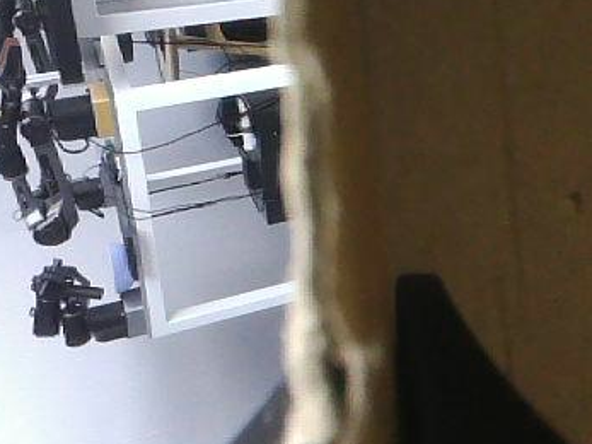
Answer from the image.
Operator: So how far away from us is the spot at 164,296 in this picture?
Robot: 213.0 cm
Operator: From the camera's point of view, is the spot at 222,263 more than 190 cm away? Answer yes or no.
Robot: yes
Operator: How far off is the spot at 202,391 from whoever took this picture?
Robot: 286.1 cm
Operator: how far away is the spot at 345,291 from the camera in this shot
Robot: 10.8 cm
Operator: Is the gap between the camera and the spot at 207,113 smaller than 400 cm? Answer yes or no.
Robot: yes
